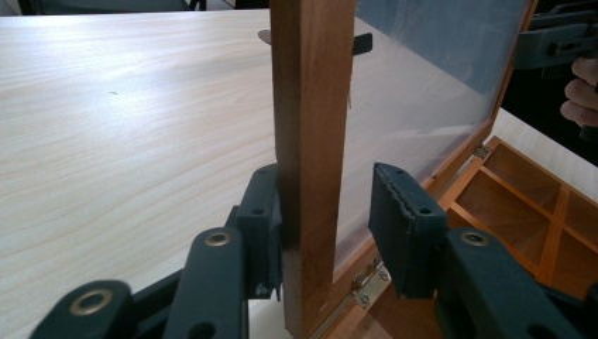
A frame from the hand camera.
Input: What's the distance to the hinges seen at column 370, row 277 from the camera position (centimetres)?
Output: 13.1 cm
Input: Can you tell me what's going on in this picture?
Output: A dark gripper has its two jaws on either side of the edge of a raised, wood-framed clear lid, which is hinged to a wooden box with compartments on a pale wood-grain table.
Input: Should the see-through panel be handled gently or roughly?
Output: Gently
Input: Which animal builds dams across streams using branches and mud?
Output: The beaver
